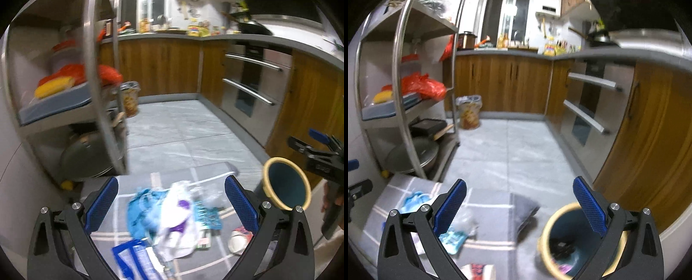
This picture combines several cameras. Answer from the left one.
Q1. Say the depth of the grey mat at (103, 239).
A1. 23.0cm

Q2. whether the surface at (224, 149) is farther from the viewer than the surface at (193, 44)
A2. No

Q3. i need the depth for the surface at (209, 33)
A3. 130.0cm

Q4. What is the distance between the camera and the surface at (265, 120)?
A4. 67.0cm

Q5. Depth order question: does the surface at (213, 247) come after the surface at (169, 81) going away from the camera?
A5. No

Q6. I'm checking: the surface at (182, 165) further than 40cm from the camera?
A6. Yes

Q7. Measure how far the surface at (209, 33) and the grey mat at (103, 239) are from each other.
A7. 210.0cm

